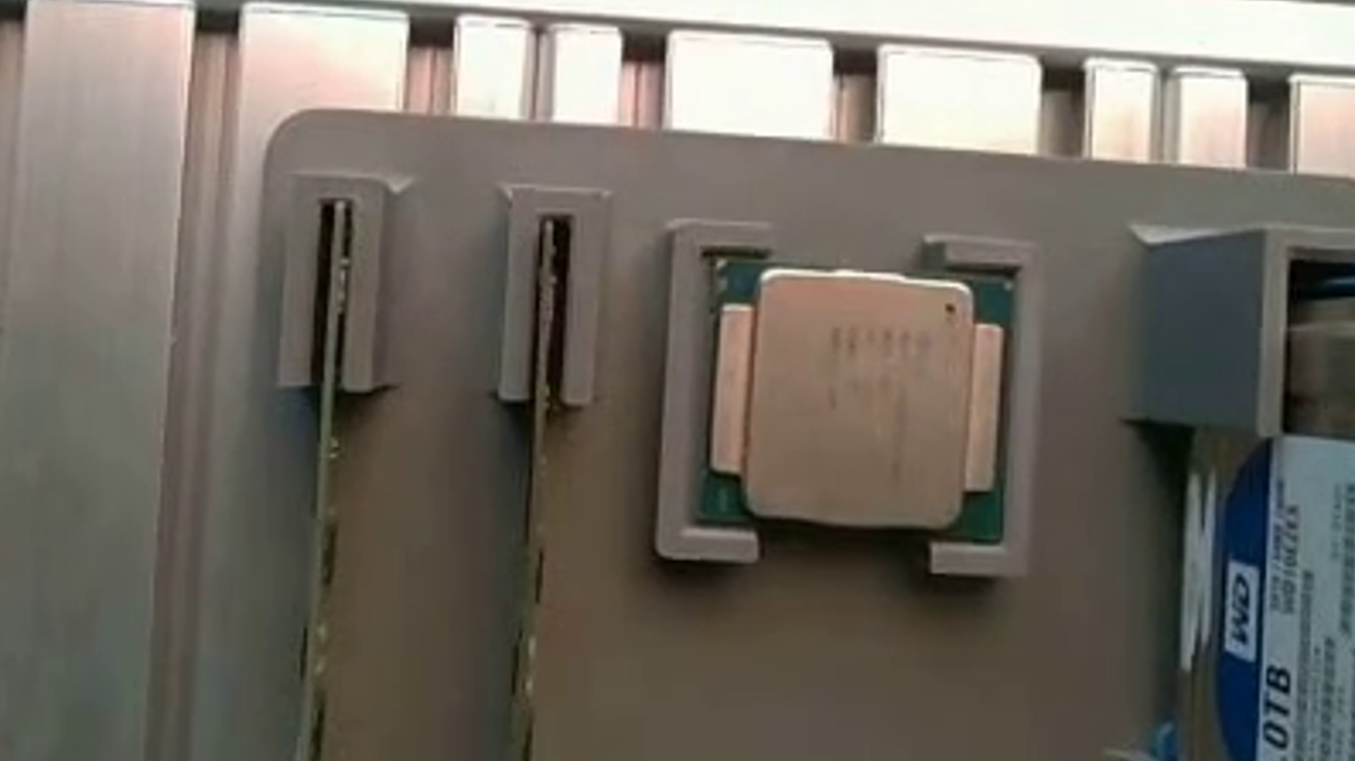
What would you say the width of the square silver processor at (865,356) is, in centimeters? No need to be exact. 4 cm.
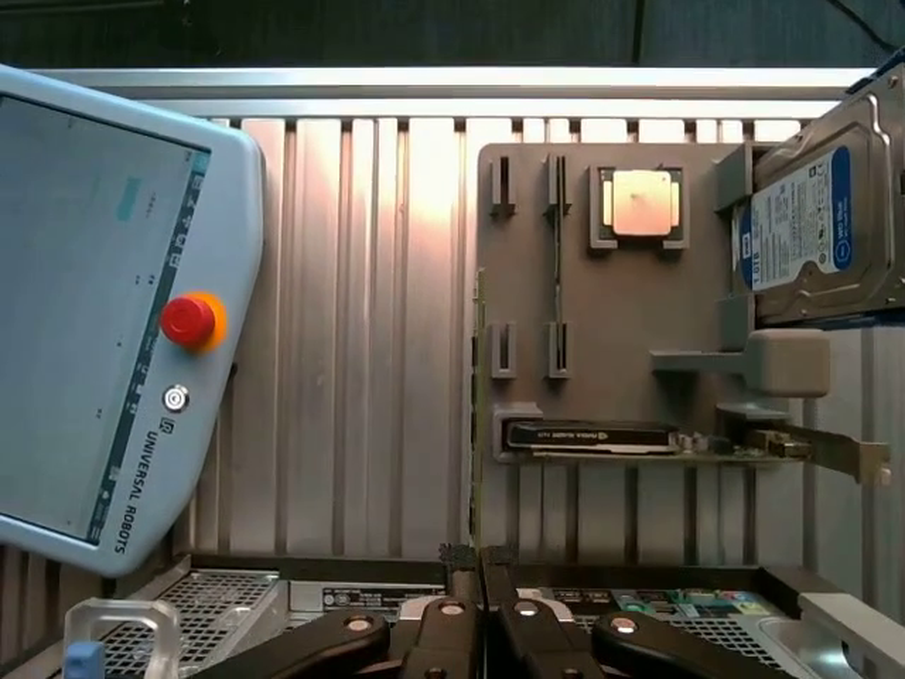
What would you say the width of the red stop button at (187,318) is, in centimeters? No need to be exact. 3 cm.
